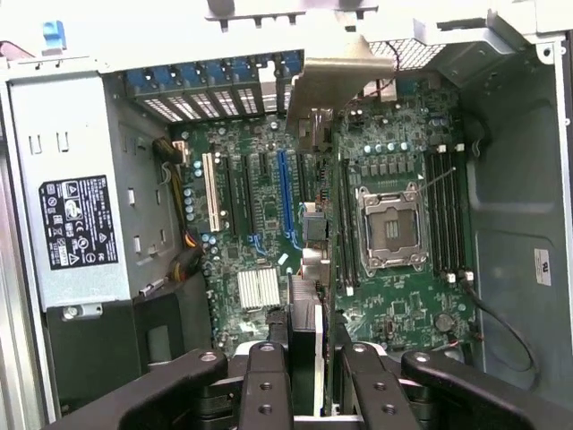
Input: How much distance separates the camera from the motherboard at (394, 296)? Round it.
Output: around 40 cm
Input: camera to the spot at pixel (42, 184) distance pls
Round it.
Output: around 25 cm
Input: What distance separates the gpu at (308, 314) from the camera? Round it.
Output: around 13 cm
